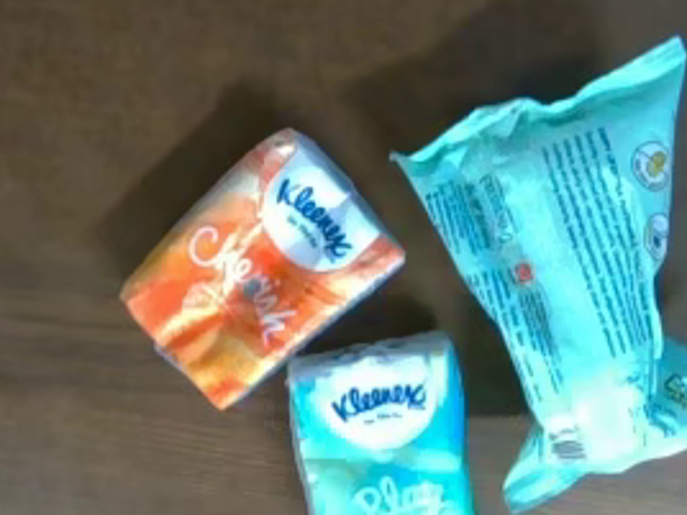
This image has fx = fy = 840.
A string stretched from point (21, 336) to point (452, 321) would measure 14.7 cm.
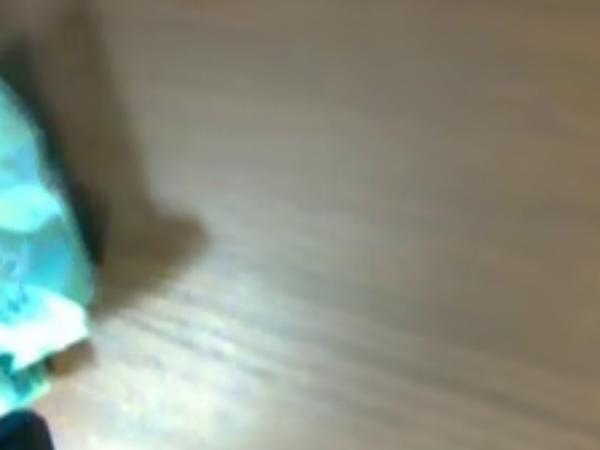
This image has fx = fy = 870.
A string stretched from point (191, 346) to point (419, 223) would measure 13.1 cm.
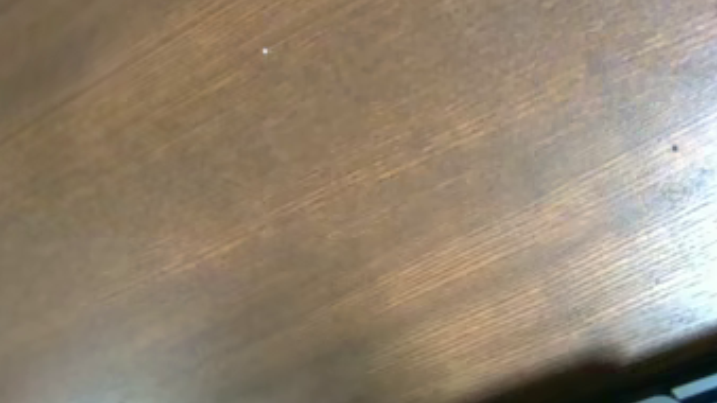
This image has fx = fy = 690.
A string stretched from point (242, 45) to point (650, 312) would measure 23.0 cm.
